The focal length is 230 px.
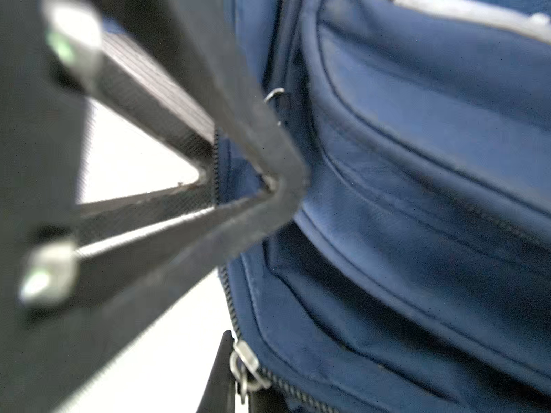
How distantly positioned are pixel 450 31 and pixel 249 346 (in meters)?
0.117

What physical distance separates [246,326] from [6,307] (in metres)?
0.078

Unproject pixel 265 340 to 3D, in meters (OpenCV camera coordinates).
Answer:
(-0.004, 0.047, 0.088)

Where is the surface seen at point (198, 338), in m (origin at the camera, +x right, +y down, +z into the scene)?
(-0.050, 0.080, 0.145)

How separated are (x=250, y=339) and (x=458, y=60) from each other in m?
0.111

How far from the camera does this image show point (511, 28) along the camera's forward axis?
3.13 inches

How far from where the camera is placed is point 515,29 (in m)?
0.079

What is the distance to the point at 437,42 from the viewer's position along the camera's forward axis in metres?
0.082

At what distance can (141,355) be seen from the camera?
14.5 centimetres

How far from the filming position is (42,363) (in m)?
0.022

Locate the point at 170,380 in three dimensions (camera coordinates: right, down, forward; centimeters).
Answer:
(-6.9, 10.7, 14.4)

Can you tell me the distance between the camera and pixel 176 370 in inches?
5.69

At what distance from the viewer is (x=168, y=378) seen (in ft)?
0.474

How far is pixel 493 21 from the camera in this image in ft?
0.263

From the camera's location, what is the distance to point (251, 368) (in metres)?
0.073
